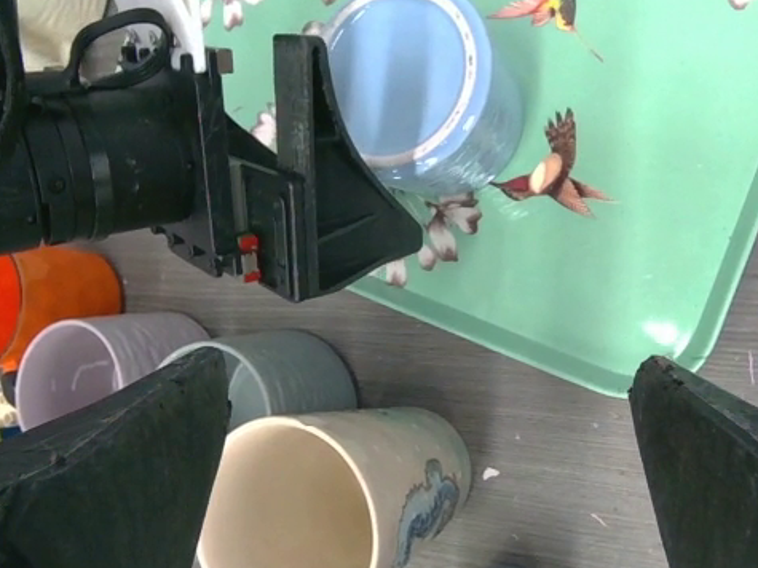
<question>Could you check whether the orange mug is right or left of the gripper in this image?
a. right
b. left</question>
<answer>b. left</answer>
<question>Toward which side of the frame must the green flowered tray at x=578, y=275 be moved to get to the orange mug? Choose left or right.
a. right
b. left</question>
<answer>b. left</answer>
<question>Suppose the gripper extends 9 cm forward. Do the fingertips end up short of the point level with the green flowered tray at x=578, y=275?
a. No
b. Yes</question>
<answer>b. Yes</answer>
